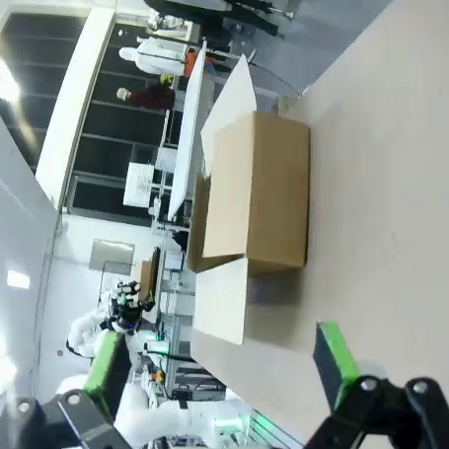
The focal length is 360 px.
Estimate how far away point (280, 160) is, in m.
0.550
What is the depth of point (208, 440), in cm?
93.6
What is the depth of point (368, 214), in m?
0.411
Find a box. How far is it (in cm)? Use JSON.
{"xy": [249, 215], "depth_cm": 52.3}
